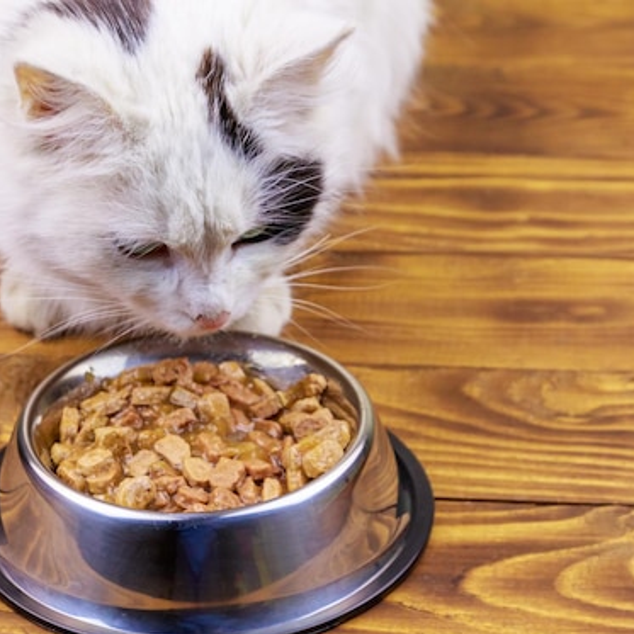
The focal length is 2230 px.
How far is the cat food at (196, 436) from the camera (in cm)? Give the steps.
Opposite edges: (37, 436), (355, 436)
True size ≈ 9.8 cm
Size in pixels = 355 − 37 = 318 px
Depth = focal length × true size / size in pixels = 2230 × 9.8 / 318 = 68.7 cm
